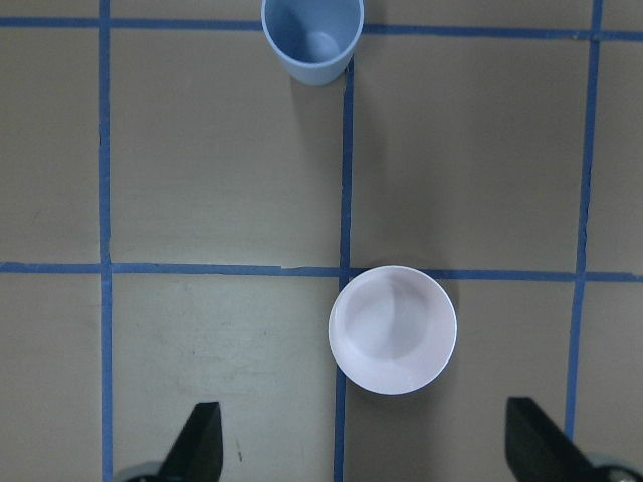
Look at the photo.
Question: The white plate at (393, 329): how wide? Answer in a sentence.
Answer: Edge to edge, the white plate at (393, 329) spans 12.2 centimeters.

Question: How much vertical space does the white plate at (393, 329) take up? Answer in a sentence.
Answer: The white plate at (393, 329) rises 4.1 centimeters from the table.

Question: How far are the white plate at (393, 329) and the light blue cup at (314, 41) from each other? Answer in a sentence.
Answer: From the white plate at (393, 329) to the light blue cup at (314, 41) it is 29.9 centimeters.

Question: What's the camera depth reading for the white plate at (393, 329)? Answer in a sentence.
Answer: Seen from the camera, the white plate at (393, 329) lies at a depth of 47.7 centimeters.

